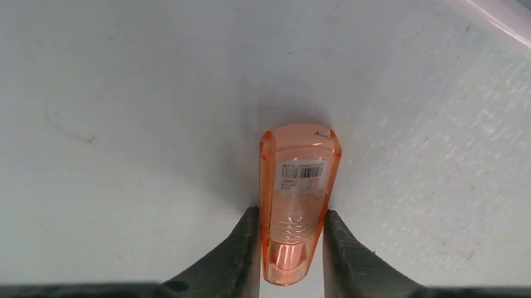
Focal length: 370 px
the orange highlighter at 301,150 width (real) - 2.3 cm
